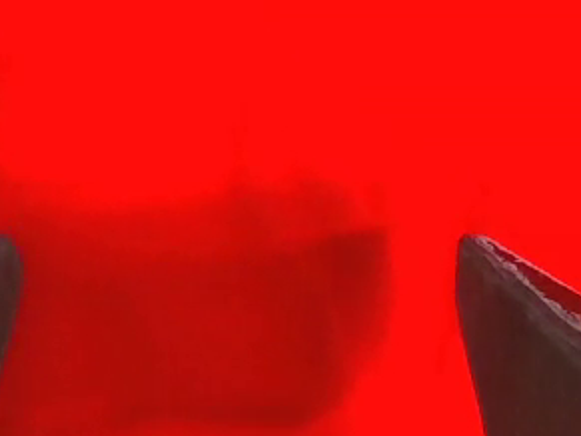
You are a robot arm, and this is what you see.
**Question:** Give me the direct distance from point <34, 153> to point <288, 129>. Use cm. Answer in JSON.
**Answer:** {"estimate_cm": 4.9}

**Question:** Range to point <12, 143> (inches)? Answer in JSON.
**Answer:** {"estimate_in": 5.7}

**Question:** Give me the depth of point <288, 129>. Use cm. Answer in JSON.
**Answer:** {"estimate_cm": 15.5}

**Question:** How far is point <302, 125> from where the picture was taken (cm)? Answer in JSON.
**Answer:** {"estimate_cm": 15.6}

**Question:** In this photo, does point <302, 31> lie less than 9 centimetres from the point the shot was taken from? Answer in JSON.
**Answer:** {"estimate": false}

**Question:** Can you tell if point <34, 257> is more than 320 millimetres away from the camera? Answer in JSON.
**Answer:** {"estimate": false}

